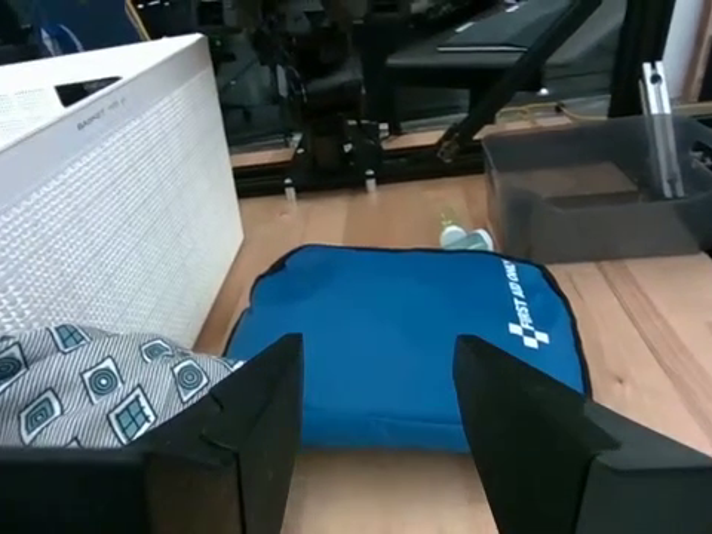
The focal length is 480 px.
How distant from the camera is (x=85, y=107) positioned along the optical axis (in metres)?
0.254

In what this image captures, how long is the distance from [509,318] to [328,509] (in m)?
0.165

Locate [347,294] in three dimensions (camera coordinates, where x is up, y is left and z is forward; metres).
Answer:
(-0.020, 0.007, 0.354)

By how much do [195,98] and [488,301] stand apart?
288 mm

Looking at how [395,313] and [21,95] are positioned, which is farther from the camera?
[21,95]

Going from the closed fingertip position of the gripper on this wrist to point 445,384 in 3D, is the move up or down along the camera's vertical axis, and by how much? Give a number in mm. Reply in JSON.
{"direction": "down", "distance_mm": 49}

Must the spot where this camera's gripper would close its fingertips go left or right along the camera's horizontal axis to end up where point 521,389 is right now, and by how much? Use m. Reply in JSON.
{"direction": "right", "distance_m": 0.022}

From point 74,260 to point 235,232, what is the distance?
263mm

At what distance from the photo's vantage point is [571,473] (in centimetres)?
6.4

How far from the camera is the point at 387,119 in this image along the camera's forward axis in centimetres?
61.8

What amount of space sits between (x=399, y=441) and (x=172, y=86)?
0.299m

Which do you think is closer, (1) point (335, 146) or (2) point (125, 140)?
(2) point (125, 140)

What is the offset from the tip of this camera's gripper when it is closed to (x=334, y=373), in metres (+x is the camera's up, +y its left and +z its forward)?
(-0.046, 0.018, 0.188)

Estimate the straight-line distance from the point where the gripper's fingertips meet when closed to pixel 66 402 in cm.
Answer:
15.2

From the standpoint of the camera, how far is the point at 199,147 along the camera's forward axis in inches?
16.15

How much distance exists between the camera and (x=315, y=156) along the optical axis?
0.625 metres

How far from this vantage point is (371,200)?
602 millimetres

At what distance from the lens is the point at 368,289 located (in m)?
0.358

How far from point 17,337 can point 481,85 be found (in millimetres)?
783

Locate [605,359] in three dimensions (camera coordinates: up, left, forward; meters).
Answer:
(-0.067, -0.180, 0.353)

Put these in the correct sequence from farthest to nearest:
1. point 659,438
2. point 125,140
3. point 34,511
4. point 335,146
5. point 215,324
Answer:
point 335,146
point 215,324
point 125,140
point 659,438
point 34,511

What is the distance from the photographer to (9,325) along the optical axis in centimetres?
20.6

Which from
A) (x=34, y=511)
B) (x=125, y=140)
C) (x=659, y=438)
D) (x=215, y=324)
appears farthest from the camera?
(x=215, y=324)

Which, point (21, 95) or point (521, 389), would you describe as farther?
point (21, 95)

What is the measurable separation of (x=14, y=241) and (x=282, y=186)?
0.444 m

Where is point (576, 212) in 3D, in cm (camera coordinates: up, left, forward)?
(4.6, -18.8, 42.0)

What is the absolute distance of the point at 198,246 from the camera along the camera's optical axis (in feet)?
1.341
